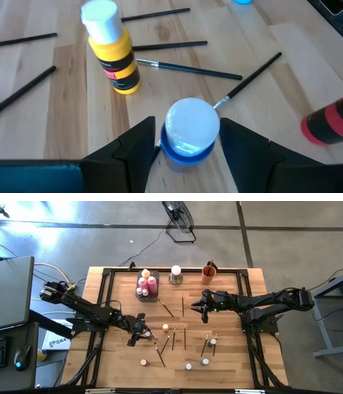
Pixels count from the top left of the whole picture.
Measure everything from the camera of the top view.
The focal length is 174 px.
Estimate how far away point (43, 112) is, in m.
0.192
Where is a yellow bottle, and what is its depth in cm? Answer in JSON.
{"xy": [116, 50], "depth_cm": 14.1}
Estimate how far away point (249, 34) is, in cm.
24.9
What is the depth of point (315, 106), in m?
0.197
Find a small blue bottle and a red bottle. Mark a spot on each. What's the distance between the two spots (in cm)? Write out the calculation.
Small blue bottle: at (191, 133), depth ≈ 8.3 cm
Red bottle: at (324, 123), depth ≈ 15.6 cm
Gap across the image ≈ 12.9 cm
Depth gap = 15.6 - 8.3 = 7.3 cm
Distance = sqrt(gap across the image^2 + depth gap^2) = sqrt(12.9^2 + 7.3^2) = 14.8 cm
